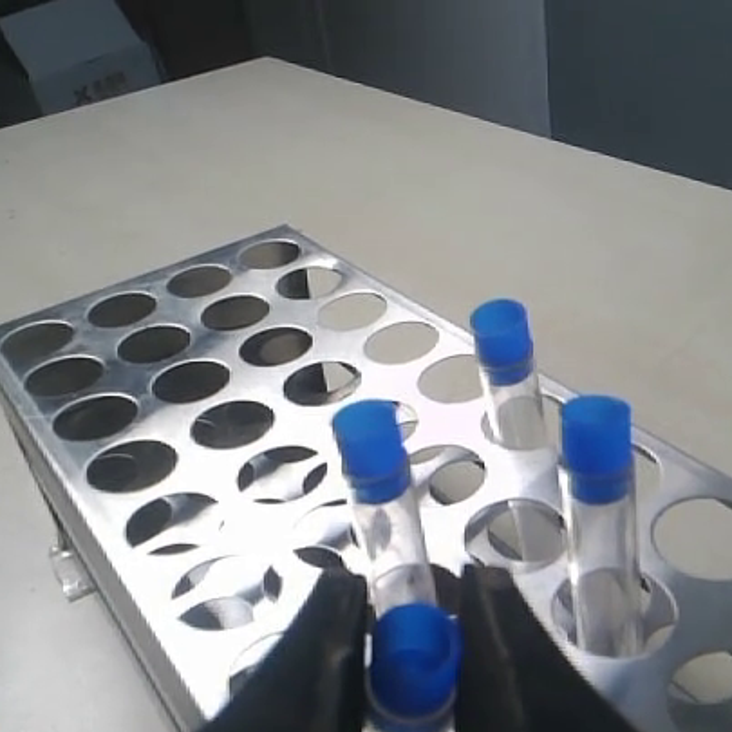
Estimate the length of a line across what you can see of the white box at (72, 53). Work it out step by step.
Physical span ~ 18.8 cm
Edge pixels: (24, 69), (134, 33)
Apparent span = sqrt((134 - 24)**2 + (69 - 33)**2) = 116 px
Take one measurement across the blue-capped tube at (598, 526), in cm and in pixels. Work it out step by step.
Physical span ~ 1.1 cm
Edge pixels: (568, 528), (635, 524)
Apparent span = sqrt((635 - 568)**2 + (528 - 524)**2) = 67 px
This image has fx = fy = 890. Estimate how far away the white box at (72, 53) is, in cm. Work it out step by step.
Distance = focal length * physical span / apparent span = 890 * 18.8 / 116 = 144.2 cm
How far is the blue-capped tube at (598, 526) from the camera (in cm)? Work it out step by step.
Distance = focal length * physical span / apparent span = 890 * 1.1 / 67 = 14.6 cm
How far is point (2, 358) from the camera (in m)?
0.261
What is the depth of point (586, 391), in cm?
36.1
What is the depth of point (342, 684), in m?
0.087
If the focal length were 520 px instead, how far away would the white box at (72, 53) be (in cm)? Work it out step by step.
Distance = focal length * physical span / apparent span = 520 * 18.8 / 116 = 84.3 cm
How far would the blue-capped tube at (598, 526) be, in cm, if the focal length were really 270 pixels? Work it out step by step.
Distance = focal length * physical span / apparent span = 270 * 1.1 / 67 = 4.4 cm
